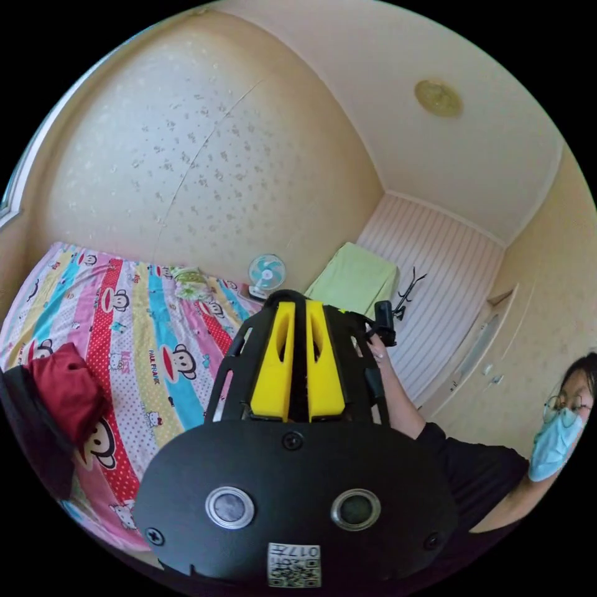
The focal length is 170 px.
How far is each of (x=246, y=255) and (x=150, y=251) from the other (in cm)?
77.3

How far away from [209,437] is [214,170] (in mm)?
1384

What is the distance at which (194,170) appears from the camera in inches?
31.64

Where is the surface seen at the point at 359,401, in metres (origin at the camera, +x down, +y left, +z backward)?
(0.039, -0.024, -0.063)

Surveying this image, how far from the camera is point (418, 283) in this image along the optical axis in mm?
1715

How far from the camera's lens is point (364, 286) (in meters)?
1.842

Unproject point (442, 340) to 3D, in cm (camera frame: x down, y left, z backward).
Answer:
(39.2, -155.6, -153.9)

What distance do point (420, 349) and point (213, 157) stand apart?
8.419 ft

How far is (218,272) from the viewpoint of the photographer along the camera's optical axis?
133.5 centimetres

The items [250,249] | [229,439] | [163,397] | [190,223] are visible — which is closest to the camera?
[229,439]

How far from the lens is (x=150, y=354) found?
1.584ft

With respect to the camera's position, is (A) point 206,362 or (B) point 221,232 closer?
(A) point 206,362

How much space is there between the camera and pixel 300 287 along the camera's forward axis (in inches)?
80.13

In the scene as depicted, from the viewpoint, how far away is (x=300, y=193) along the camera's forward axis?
4.504ft

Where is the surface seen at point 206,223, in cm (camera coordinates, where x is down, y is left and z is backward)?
(-58.1, 67.6, -107.2)

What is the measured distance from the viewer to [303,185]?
4.401ft

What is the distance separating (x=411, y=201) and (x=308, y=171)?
4.835 ft

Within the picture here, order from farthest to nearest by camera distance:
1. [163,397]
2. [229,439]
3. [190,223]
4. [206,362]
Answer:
1. [190,223]
2. [206,362]
3. [163,397]
4. [229,439]

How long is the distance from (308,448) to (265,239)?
1564 millimetres

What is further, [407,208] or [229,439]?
[407,208]

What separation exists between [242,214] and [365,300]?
1455 millimetres

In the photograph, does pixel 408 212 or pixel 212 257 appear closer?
pixel 212 257

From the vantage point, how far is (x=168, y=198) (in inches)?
31.70
